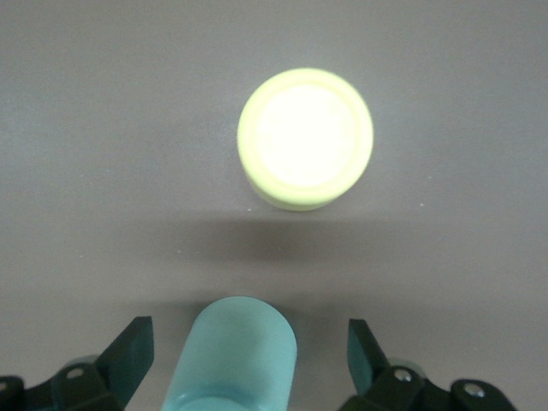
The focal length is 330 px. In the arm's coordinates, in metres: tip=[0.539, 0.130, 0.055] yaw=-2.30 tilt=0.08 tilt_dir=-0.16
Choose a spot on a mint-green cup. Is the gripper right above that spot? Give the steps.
Mint-green cup: pixel (241, 350)
Spot straight below the gripper: (263, 290)
Error right in the picture ≈ -0.007 m
Error up in the picture ≈ -0.014 m
Picture right, in the arm's axes = (cos(yaw), sin(yaw)) = (cos(-2.30), sin(-2.30)) = (-0.666, -0.746)
Picture up, in the arm's axes = (-sin(yaw), cos(yaw)) = (0.746, -0.666)
Move = error right × picture right + error up × picture up = -0.007 × (-0.666, -0.746) + (-0.014) × (0.746, -0.666) = (-0.006, 0.015) m
Goal = tip + move = (0.539, 0.130) + (-0.006, 0.015) = (0.533, 0.145) m
Length of the move = √((-0.006)² + 0.015²) = 0.016 m
Lined up (within 0.02 m)? 0.016 < 0.02, so yes
